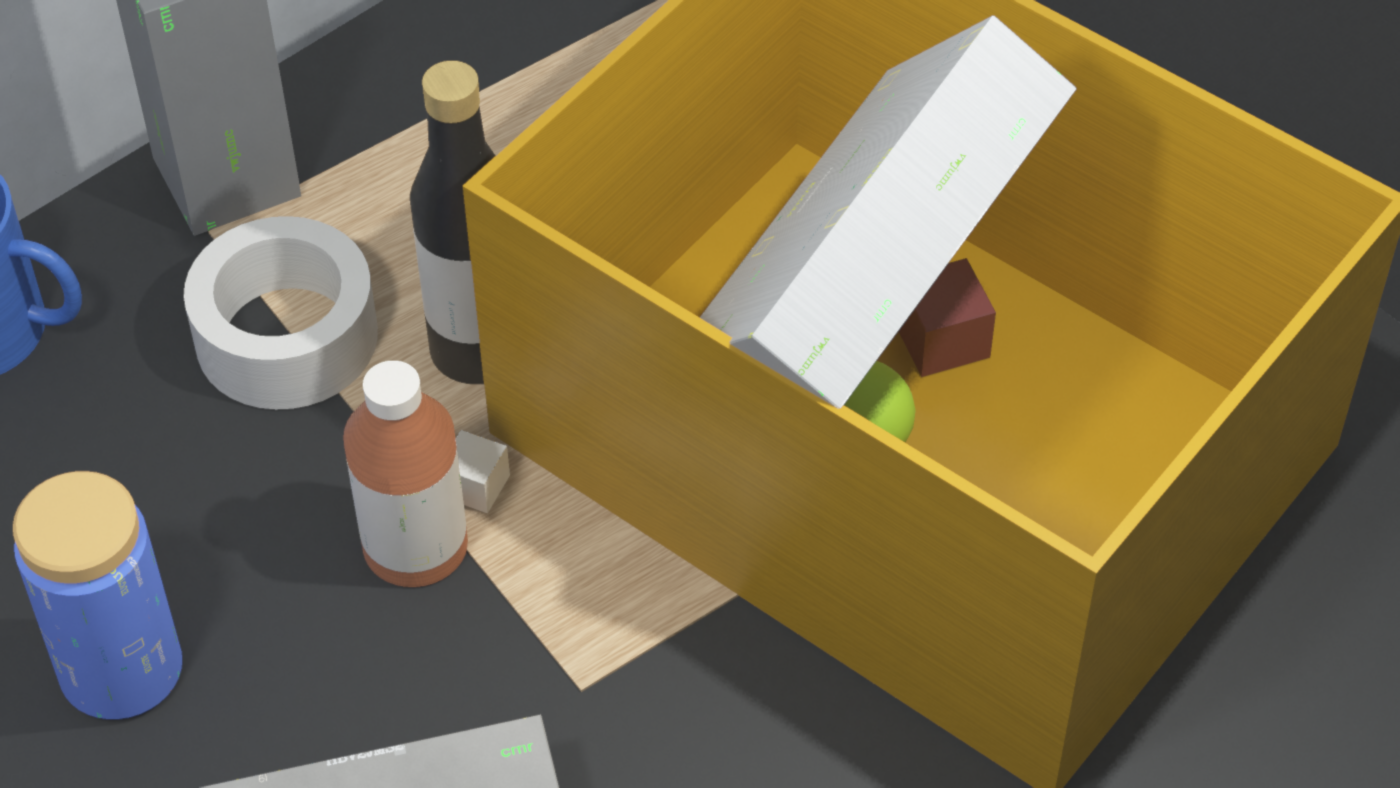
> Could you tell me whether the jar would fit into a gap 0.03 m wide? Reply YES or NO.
NO
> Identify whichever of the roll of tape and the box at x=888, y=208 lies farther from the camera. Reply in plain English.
Farther: the roll of tape
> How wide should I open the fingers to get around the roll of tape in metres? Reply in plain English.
My estimate is 0.11 m.
